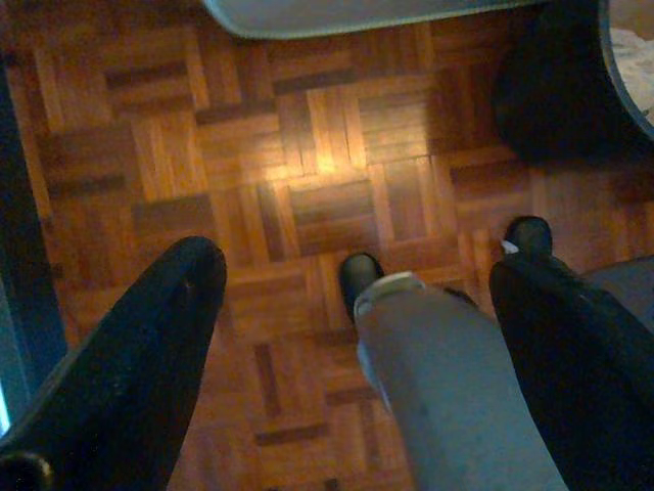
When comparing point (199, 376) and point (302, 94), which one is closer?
point (199, 376)

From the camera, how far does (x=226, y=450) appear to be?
0.66 metres

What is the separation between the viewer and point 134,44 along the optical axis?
0.59 m

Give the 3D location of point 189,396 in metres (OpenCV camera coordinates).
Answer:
(-0.028, 0.030, 0.081)

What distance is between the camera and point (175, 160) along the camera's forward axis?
2.005ft

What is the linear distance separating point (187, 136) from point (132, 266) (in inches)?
8.34

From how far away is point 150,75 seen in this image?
23.41 inches

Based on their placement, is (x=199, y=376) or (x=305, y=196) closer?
(x=199, y=376)

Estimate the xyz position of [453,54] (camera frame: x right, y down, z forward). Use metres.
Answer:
(0.175, -0.271, 0.593)

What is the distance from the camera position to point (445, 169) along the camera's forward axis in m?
0.62

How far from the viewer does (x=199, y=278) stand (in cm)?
8.5

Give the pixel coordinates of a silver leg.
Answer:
(438, 389)

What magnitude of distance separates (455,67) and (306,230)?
1.048 feet

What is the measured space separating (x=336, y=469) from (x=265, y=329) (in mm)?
255

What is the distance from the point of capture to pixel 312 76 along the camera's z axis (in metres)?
0.60

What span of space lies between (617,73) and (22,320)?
717mm

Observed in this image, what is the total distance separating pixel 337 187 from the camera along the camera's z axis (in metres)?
0.62
